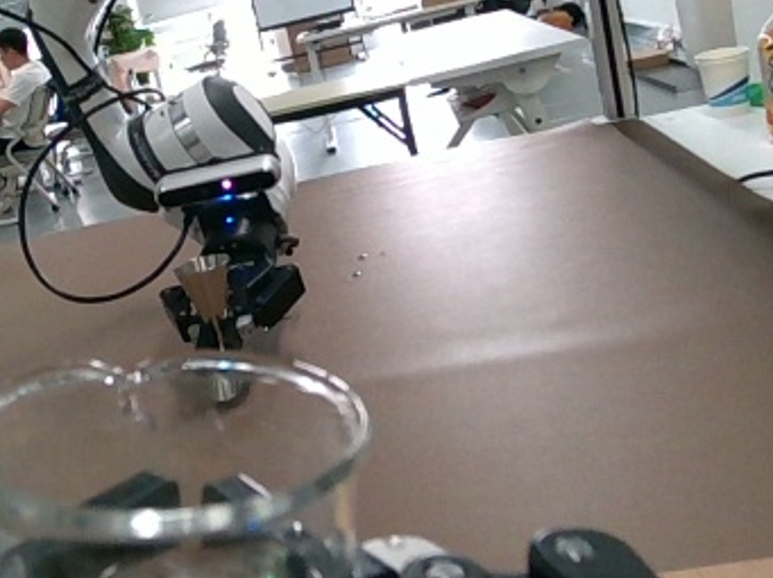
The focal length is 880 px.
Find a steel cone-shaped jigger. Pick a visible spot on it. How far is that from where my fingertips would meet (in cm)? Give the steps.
Where the fingertips would meet: pixel (202, 491), depth ≈ 16.4 cm
Steel cone-shaped jigger: pixel (200, 275), depth ≈ 73.3 cm
Forward = object depth - fingertip depth = 73.3 - 16.4 = 56.9 cm
Right of the fingertips ≈ -3.9 cm
Down from the fingertips ≈ 2.7 cm
Distance = √(forward² + right² + down²) = √(56.9² + (-3.9)² + 2.7²) = 57.1 cm
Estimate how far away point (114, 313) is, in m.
1.05
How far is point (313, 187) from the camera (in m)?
1.43
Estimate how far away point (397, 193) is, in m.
1.26
